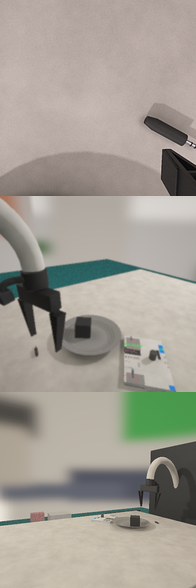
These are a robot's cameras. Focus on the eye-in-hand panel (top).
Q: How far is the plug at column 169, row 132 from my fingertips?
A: 4.1 inches
